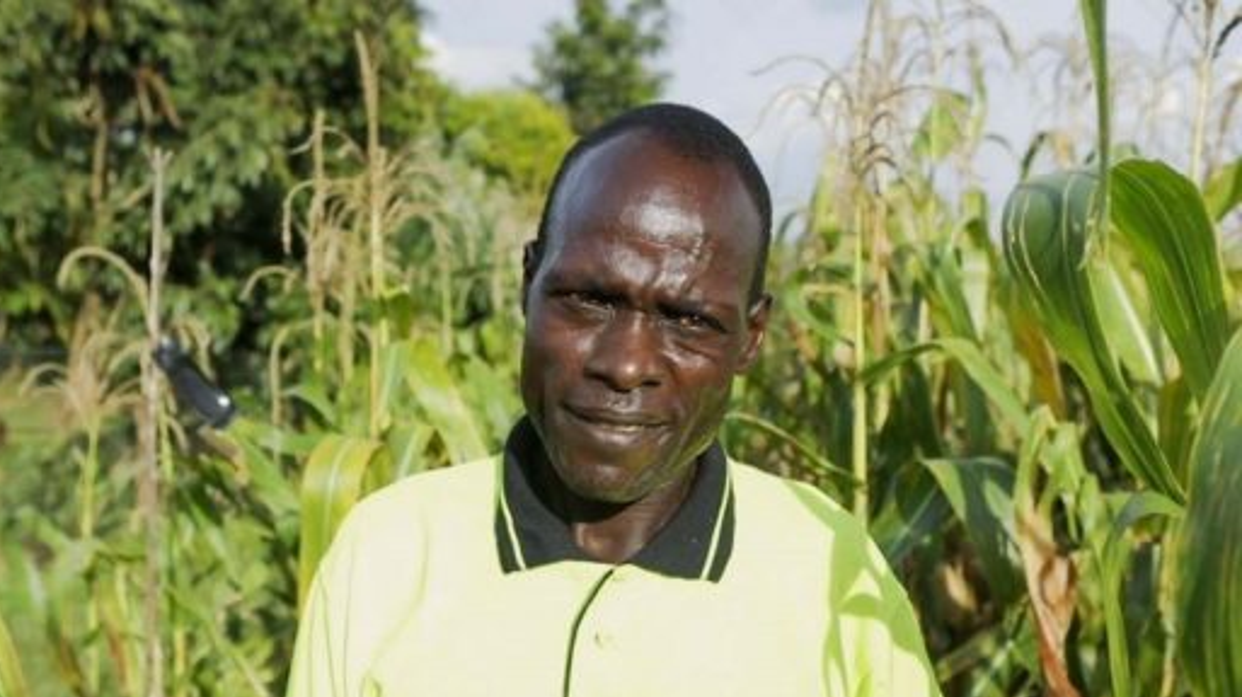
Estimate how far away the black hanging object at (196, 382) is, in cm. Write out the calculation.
Edge pixels: (154, 350), (229, 423)
Real size ~ 15.9 cm
Size in the image = sqrt((229 - 154)**2 + (423 - 350)**2) = 105 px
Focal length ~ 1460 px
Distance from the camera = focal length * real size / size in the image = 1460 * 15.9 / 105 = 221.1 cm
